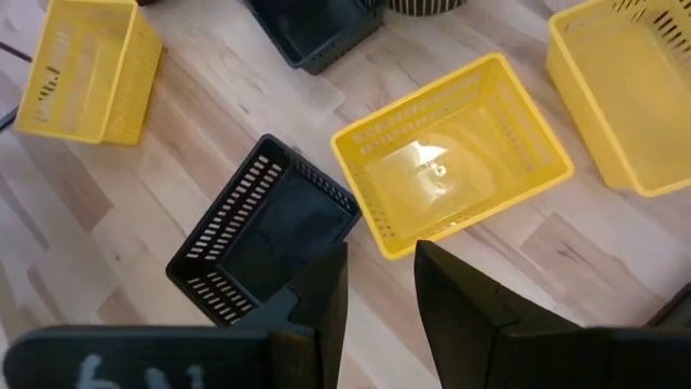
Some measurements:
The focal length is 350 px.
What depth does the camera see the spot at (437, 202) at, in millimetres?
323 mm

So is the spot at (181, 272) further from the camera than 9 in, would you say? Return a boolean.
True

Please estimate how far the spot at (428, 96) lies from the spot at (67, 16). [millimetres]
434 mm

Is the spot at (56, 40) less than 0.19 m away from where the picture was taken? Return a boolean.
False

